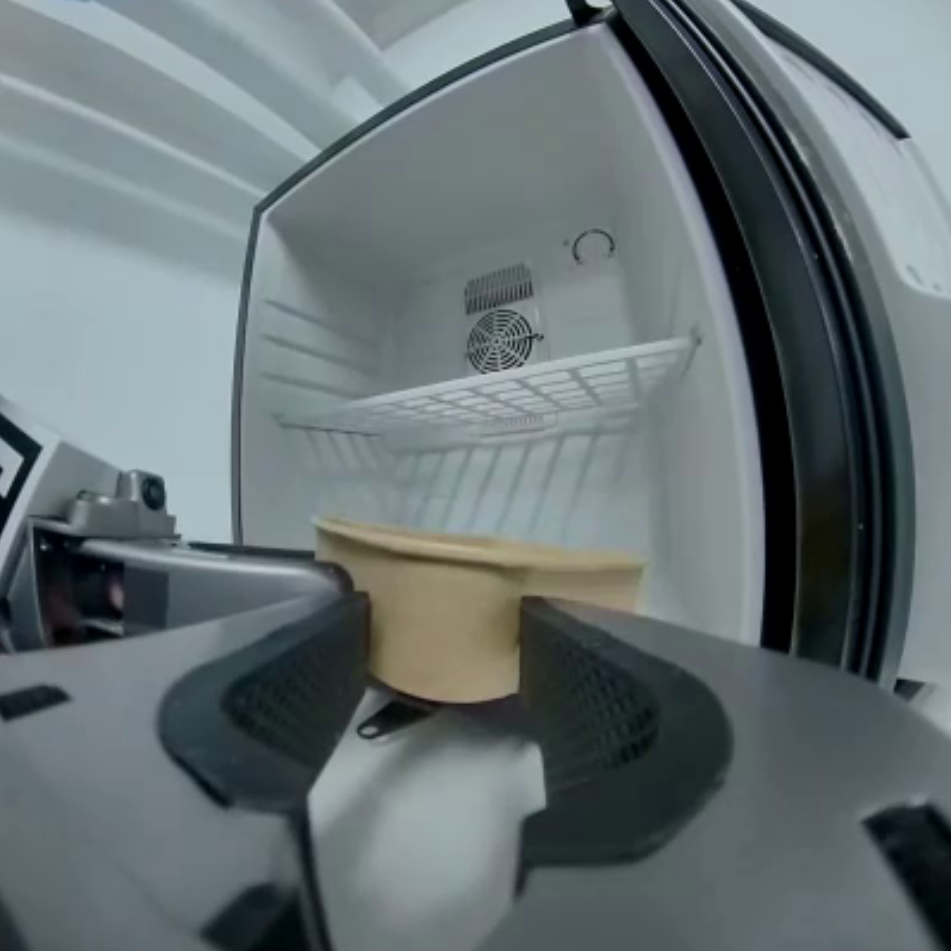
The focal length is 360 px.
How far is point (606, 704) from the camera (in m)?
0.07
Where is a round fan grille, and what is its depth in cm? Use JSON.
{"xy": [504, 339], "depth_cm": 41.1}
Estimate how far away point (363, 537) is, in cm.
11.6
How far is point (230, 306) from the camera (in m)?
0.88
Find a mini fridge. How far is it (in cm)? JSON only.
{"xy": [642, 284], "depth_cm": 30.6}
